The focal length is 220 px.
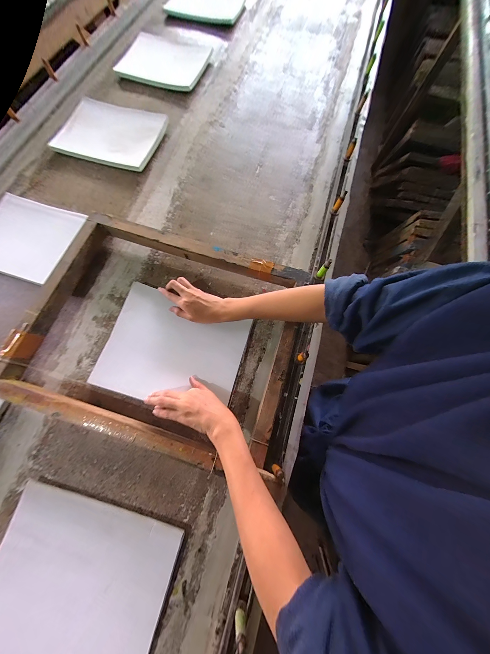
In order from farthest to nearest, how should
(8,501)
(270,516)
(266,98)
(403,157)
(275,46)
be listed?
(403,157)
(275,46)
(266,98)
(8,501)
(270,516)

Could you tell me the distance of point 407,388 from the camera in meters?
0.198

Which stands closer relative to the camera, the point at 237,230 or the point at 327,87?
the point at 237,230

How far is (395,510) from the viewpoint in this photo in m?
0.159

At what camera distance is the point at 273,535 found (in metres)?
0.249

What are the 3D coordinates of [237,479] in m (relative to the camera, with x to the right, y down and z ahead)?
(-0.011, 0.207, 0.292)

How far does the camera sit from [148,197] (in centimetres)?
55.3

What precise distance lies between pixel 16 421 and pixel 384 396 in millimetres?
605

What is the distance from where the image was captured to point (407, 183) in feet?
4.471

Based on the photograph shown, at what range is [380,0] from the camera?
844mm

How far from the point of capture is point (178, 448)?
349 mm

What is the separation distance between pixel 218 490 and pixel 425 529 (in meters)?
0.329

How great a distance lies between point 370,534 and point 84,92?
1195mm

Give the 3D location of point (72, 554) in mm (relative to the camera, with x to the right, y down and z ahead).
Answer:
(-270, 357, 338)

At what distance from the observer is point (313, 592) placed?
0.200m

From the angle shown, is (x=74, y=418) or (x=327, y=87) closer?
(x=74, y=418)

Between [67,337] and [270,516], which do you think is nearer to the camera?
[270,516]

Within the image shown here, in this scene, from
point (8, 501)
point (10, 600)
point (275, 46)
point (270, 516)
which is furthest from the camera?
point (275, 46)

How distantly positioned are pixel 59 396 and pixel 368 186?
228.8cm

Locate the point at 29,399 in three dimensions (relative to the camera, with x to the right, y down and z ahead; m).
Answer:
(-0.364, 0.123, 0.364)

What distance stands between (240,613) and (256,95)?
1.207 meters

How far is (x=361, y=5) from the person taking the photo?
91.5cm

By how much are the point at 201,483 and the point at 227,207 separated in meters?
0.612
